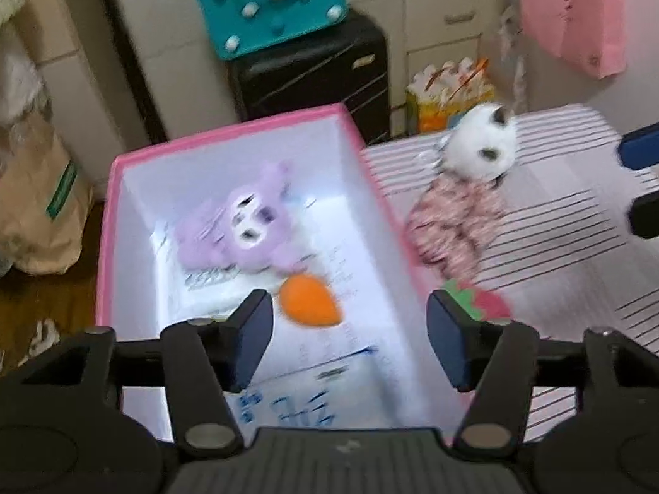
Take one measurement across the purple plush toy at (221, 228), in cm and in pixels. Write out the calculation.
Actual size ≈ 10.4 cm
Edges: (176, 236), (291, 216)
Size in pixels = sqrt((291 - 176)^2 + (236 - 216)^2) = 117 px
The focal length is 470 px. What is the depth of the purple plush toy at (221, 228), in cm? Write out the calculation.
Distance from the camera = focal length * actual size / size in pixels = 470 * 10.4 / 117 = 41.8 cm
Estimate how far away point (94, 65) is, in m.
1.15
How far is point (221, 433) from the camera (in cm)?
6.2
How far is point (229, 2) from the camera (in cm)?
86.7
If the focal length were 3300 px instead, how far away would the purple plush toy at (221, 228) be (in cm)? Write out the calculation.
Distance from the camera = focal length * actual size / size in pixels = 3300 * 10.4 / 117 = 293.3 cm
